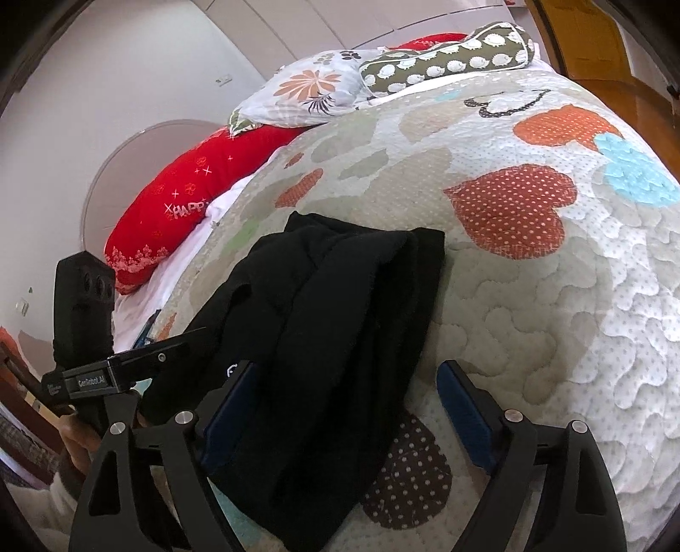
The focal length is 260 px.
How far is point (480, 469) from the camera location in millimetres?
76

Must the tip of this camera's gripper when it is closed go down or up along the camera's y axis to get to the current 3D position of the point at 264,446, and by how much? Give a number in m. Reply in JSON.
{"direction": "down", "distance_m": 0.032}

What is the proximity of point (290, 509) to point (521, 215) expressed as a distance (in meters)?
0.198

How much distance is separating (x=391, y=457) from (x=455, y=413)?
0.038 m

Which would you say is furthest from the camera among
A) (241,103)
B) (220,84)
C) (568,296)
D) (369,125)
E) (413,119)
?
(220,84)

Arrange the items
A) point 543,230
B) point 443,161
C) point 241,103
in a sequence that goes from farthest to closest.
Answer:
point 241,103, point 443,161, point 543,230

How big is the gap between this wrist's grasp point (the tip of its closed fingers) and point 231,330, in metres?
0.074

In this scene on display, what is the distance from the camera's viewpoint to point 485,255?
0.127 m

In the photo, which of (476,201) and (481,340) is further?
(476,201)

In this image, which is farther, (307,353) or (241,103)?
(241,103)

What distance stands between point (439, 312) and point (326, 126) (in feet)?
1.910

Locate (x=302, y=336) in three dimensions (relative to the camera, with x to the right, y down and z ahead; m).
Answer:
(-0.019, 0.020, 0.116)

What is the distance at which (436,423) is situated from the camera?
9.9 cm

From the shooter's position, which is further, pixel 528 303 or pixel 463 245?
pixel 463 245

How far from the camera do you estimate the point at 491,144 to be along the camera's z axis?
169 millimetres

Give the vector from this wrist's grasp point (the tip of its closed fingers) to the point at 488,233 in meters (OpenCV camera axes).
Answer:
(0.082, -0.071, 0.003)

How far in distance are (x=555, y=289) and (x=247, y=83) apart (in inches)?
103.23

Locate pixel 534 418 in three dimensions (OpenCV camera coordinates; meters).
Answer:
(0.075, 0.050, 0.075)

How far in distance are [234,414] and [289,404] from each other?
0.093 ft

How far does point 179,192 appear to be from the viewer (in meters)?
0.656

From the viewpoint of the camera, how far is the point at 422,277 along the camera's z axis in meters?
0.131

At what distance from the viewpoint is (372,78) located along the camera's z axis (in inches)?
17.49

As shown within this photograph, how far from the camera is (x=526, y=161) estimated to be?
0.457ft

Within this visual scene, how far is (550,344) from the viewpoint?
8.7cm

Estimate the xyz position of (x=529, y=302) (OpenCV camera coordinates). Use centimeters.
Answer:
(8.7, 0.5, 10.1)

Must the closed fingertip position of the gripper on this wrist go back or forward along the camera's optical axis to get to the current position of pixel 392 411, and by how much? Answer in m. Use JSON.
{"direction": "back", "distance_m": 0.024}

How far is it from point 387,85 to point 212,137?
0.567m
